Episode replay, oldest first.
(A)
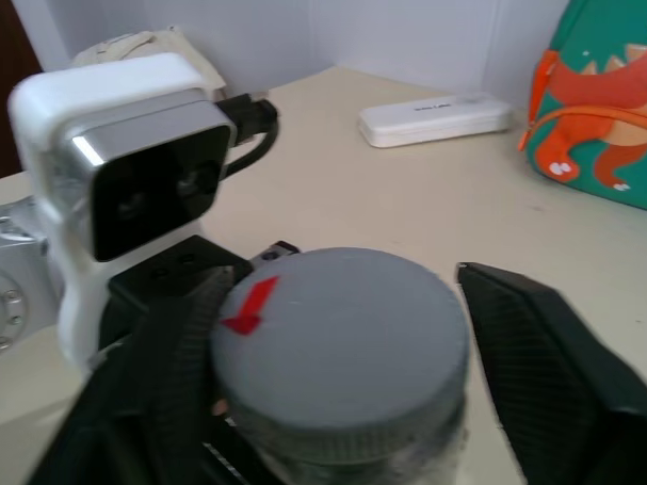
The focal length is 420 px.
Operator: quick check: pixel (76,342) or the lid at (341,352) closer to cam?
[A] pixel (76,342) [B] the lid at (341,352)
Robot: [B] the lid at (341,352)
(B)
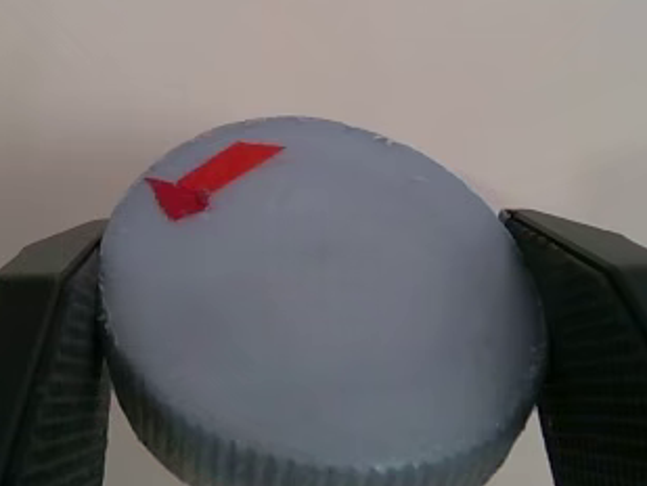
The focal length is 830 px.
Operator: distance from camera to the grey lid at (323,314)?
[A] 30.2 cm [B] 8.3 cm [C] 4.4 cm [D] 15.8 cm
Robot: [B] 8.3 cm
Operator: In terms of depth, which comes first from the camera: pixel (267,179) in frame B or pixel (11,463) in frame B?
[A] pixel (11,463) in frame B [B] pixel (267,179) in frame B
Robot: [A] pixel (11,463) in frame B
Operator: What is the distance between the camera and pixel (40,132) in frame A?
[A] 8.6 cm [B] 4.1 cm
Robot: [A] 8.6 cm
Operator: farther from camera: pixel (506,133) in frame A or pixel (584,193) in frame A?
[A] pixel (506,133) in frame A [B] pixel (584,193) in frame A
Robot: [A] pixel (506,133) in frame A
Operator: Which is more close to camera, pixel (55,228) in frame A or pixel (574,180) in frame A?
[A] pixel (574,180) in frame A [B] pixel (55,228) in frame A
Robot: [B] pixel (55,228) in frame A
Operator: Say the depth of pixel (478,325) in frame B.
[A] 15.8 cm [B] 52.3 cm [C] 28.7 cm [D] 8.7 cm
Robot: [D] 8.7 cm
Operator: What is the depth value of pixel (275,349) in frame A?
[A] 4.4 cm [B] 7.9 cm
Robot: [B] 7.9 cm
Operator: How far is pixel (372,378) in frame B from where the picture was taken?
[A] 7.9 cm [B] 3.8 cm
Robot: [A] 7.9 cm
